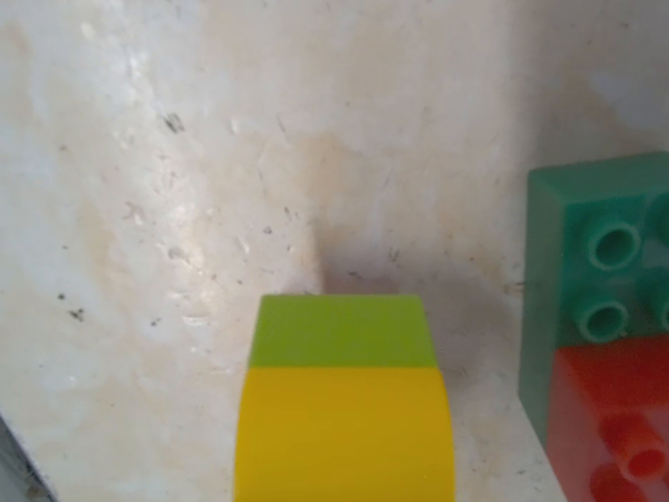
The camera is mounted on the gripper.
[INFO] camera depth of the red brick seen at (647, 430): 9.0 cm.
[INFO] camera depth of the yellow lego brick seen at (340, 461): 7.2 cm.
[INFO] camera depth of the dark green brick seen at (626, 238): 9.2 cm.
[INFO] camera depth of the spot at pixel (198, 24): 9.6 cm.
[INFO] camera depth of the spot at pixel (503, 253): 11.7 cm.
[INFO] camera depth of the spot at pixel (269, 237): 11.6 cm.
